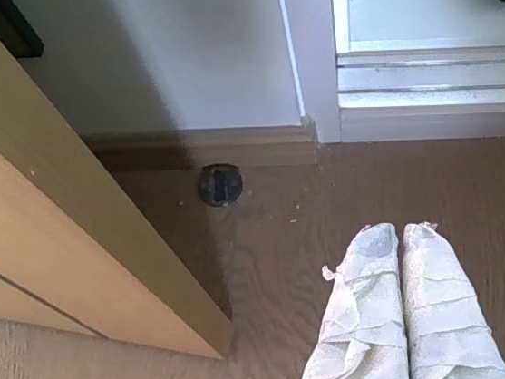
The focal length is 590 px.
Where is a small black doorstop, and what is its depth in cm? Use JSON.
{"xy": [219, 185], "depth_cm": 82.0}
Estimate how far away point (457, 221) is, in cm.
79.9
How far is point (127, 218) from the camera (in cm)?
41.1
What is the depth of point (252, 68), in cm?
67.1
